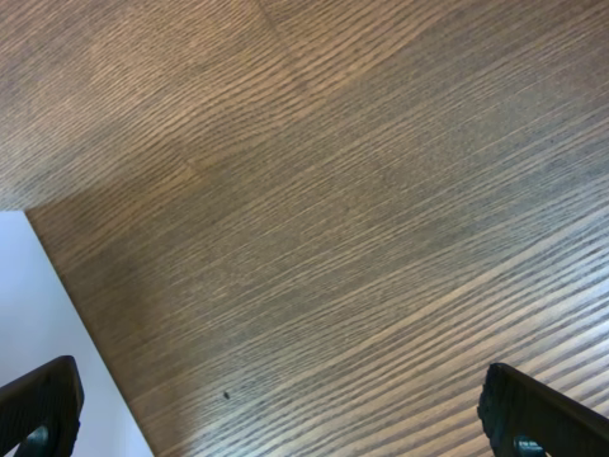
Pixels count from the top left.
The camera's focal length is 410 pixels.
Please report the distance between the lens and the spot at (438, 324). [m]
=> 0.220 m
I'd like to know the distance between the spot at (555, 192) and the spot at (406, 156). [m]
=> 0.076 m
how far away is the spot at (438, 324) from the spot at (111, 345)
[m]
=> 0.183 m
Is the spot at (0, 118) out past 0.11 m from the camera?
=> yes
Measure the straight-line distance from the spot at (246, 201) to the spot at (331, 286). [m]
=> 0.065 m
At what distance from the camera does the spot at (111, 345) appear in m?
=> 0.232 m
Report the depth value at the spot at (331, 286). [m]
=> 0.222 m
